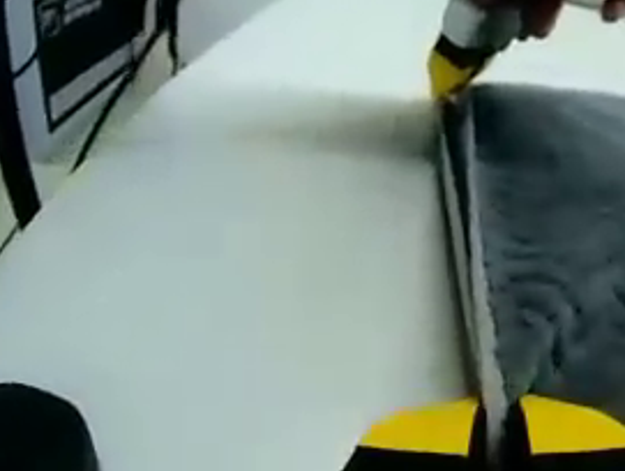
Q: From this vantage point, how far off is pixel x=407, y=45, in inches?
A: 18.4 in
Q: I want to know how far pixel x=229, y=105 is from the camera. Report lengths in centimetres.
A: 32.0 cm
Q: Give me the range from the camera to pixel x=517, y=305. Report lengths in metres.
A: 0.155 m
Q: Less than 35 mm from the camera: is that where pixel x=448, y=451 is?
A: no
